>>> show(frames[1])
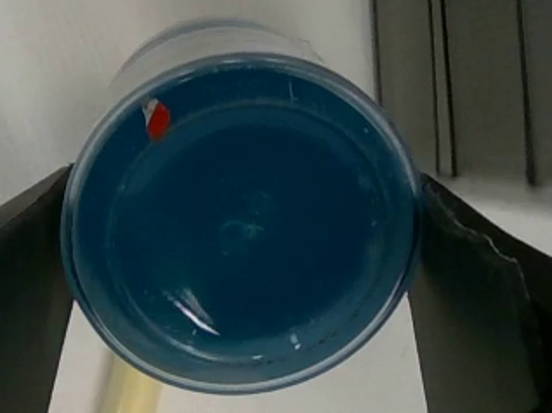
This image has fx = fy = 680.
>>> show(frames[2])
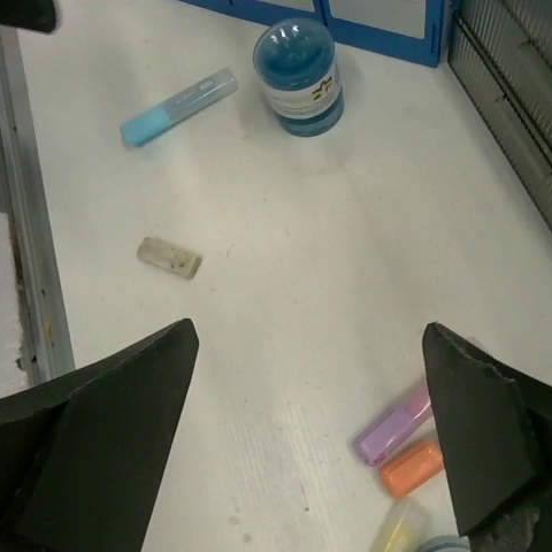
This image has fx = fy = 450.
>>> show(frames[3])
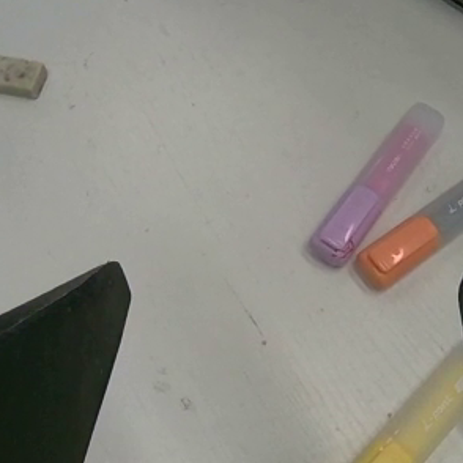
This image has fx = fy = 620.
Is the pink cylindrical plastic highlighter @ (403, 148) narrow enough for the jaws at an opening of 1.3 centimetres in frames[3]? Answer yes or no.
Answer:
no
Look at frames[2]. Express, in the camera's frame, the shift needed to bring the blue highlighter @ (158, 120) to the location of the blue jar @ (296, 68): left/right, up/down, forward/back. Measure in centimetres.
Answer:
right 13.4 centimetres / up 1.1 centimetres / back 7.8 centimetres
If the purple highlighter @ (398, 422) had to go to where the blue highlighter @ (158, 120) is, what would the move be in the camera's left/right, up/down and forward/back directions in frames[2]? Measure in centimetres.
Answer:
left 20.7 centimetres / up 24.9 centimetres / forward 10.2 centimetres
